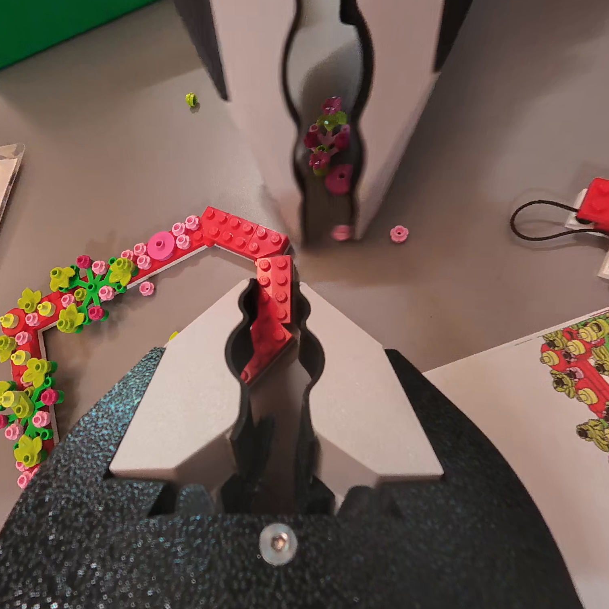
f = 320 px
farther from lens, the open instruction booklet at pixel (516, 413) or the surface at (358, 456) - The open instruction booklet at pixel (516, 413).
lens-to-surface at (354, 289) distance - 6in.
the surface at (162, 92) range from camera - 8in.
